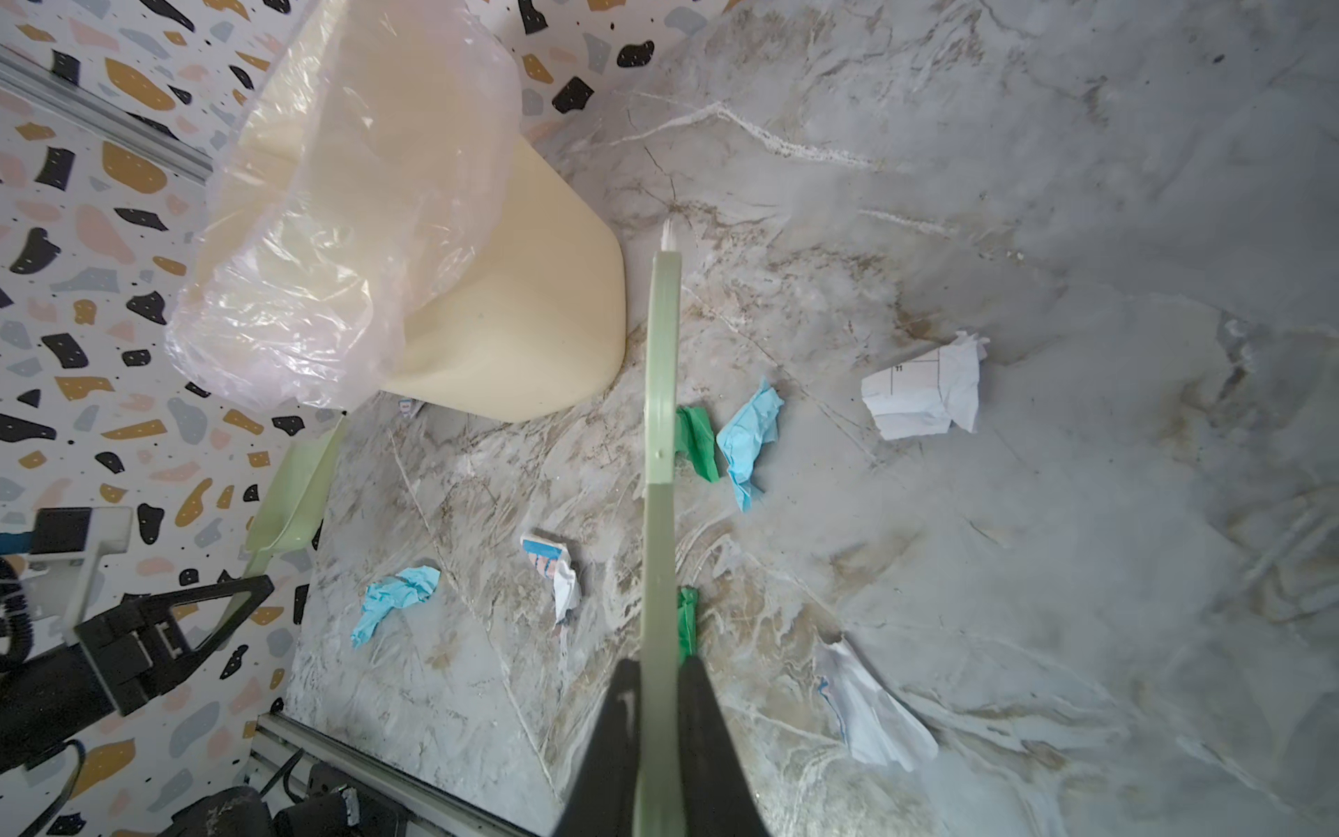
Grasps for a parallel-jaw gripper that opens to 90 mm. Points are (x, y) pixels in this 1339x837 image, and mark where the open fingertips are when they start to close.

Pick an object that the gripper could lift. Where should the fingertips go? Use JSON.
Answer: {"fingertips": [[542, 584], [577, 536]]}

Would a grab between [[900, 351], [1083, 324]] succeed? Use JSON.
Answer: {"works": false, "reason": "slips"}

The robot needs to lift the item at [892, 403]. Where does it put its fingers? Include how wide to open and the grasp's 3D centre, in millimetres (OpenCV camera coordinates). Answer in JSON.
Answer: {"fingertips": [[858, 371], [1004, 418]], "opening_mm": 82, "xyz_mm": [159, -13, 282]}

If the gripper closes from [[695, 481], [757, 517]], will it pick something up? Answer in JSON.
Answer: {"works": false, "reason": "blocked"}

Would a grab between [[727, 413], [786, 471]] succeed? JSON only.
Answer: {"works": true}

